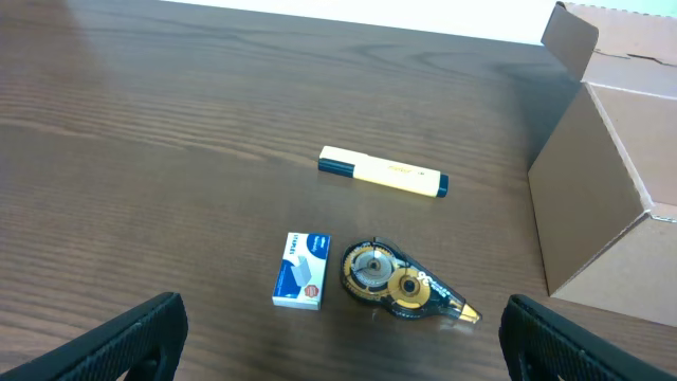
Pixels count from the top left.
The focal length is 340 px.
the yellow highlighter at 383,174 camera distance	30.5 cm
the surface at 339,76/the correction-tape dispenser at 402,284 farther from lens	the surface at 339,76
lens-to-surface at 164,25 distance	50.6 cm
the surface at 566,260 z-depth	23.5 cm
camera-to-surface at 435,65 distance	47.4 cm
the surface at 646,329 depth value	23.2 cm
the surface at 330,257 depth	25.7 cm
